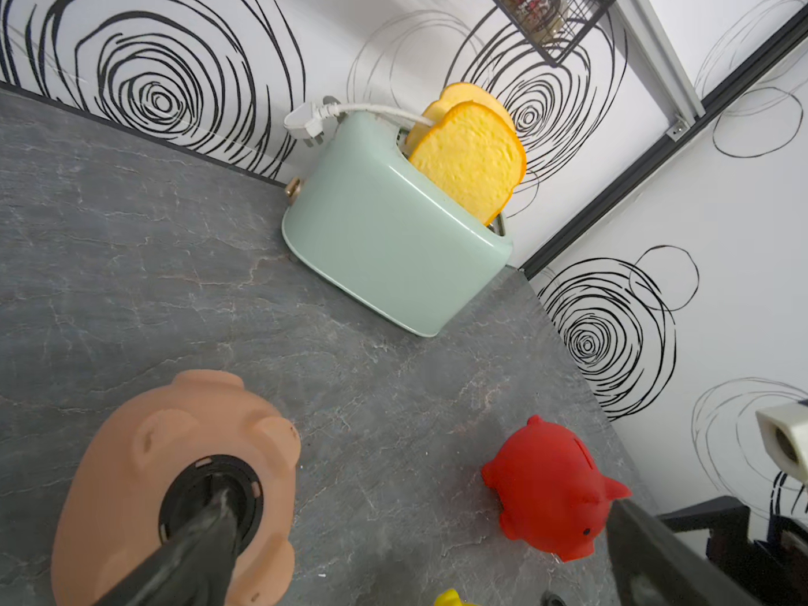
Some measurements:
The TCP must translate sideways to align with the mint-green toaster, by 4.5 cm left.
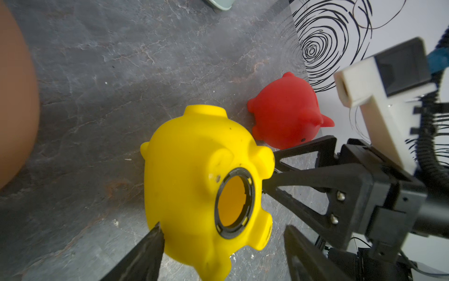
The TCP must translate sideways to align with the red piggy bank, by 9.2 cm right.
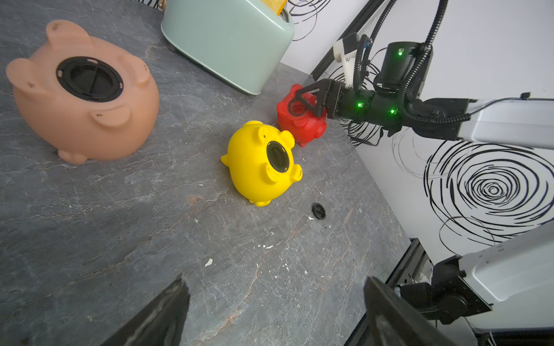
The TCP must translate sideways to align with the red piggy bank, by 7.0 cm right.
